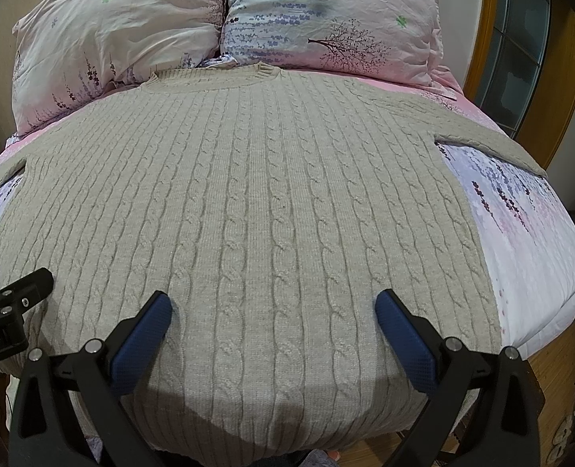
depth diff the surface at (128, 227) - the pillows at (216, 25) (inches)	-7.3
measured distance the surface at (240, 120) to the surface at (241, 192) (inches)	4.2
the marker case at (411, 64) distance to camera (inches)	not found
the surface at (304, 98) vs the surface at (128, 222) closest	surface at (128, 222)
